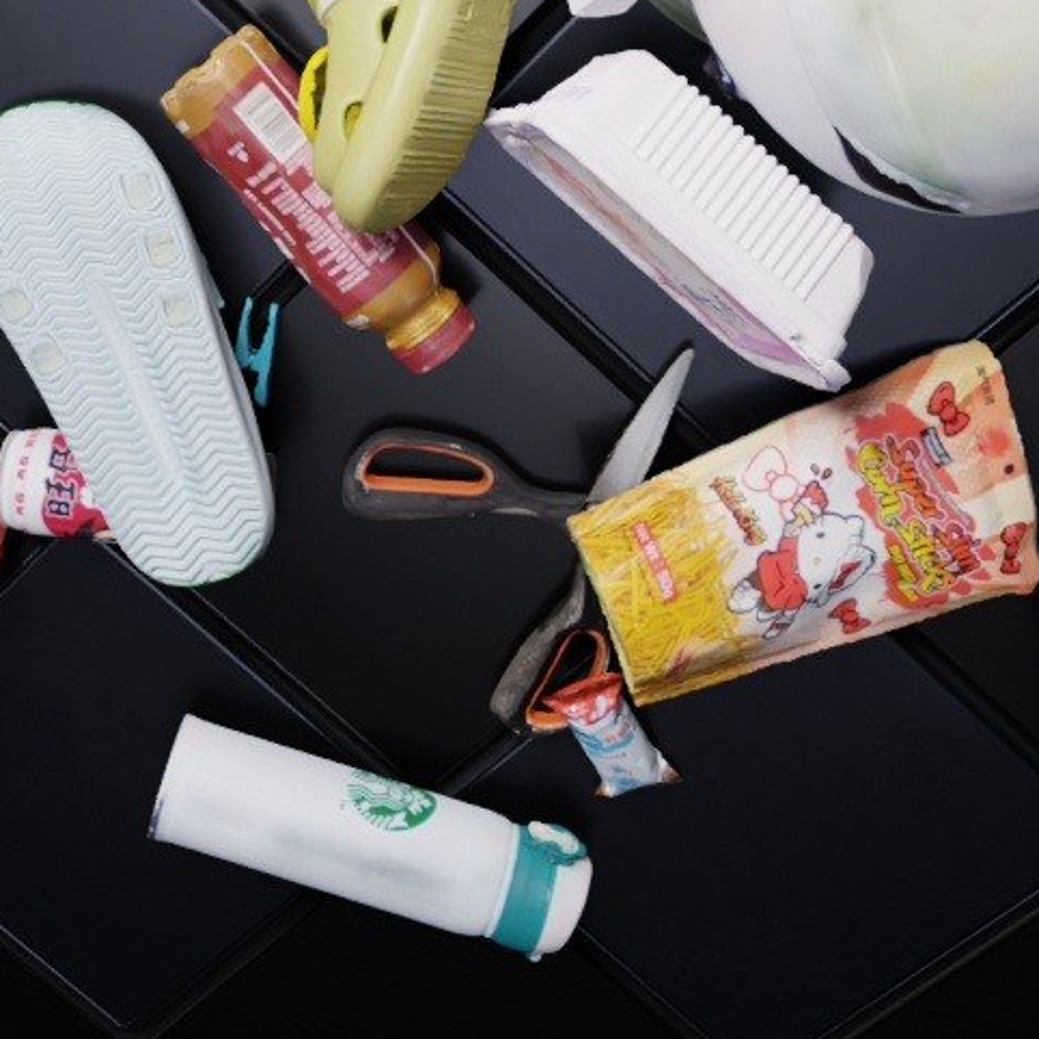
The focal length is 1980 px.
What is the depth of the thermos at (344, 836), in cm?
102.8
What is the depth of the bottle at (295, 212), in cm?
90.7
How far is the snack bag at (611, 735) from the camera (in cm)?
99.3
